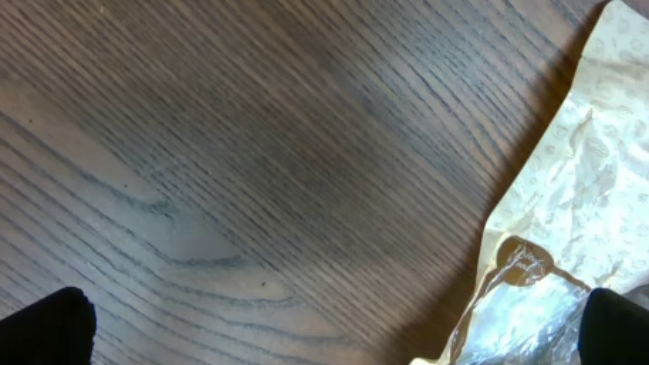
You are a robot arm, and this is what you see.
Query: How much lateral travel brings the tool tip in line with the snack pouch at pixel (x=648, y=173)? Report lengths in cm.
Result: Maybe 12 cm to the right.
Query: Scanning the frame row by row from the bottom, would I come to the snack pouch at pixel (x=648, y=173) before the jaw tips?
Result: No.
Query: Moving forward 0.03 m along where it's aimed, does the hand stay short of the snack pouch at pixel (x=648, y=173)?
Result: yes
